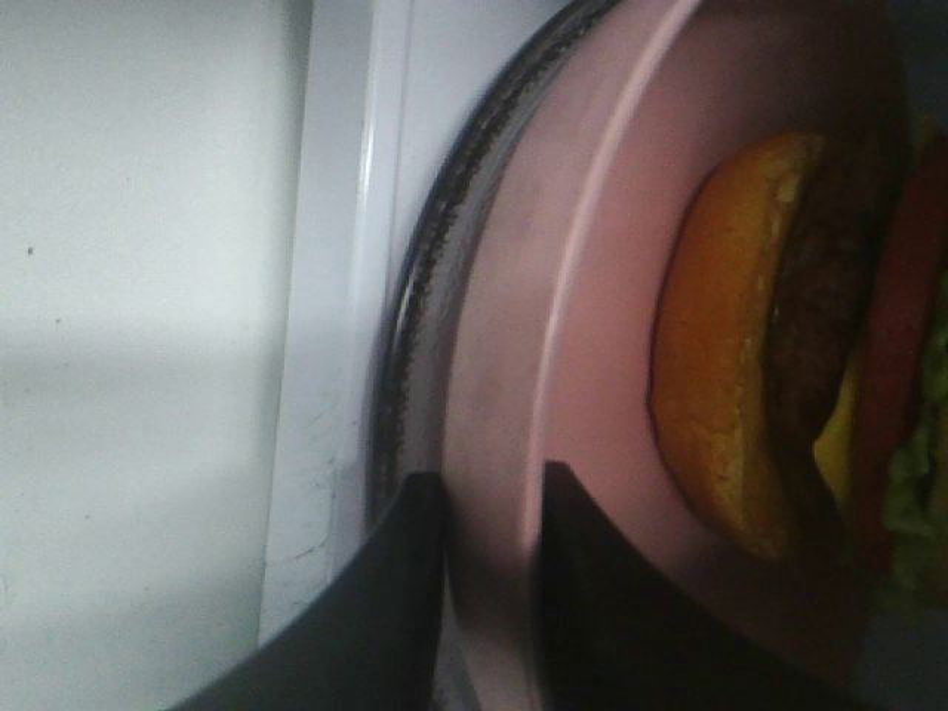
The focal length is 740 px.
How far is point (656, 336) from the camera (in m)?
0.176
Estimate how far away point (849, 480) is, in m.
0.149
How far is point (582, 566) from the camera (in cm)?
8.8
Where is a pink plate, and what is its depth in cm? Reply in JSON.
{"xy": [673, 85], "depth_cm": 15.7}
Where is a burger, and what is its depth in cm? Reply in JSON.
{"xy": [797, 396], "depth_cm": 15.6}
